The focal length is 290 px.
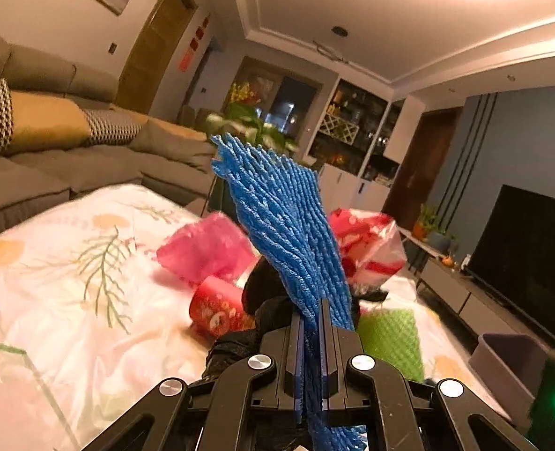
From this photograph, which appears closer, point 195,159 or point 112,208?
point 112,208

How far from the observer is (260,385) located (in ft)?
0.229

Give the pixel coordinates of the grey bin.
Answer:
(510, 365)

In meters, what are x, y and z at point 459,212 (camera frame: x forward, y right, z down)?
(2.541, 1.881, -0.157)

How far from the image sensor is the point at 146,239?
1.212 ft

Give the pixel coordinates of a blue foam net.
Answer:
(285, 229)

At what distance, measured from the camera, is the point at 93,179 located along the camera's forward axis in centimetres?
102.5

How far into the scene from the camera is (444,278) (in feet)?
6.407

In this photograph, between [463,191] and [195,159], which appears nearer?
[195,159]

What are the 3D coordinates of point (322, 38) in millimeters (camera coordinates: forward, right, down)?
(3636, 598, -2858)

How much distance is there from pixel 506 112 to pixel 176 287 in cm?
325.9

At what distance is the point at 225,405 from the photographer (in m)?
0.058

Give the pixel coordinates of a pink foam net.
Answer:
[208,250]

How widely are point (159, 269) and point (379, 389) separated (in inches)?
12.23

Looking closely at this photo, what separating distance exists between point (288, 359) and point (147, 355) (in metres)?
0.177

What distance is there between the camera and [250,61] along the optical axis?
4494mm

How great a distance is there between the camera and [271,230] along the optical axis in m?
0.113

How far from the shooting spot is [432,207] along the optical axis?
306.1cm

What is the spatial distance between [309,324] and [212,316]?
0.166 meters

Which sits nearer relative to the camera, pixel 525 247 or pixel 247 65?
pixel 525 247

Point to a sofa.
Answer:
(34, 149)
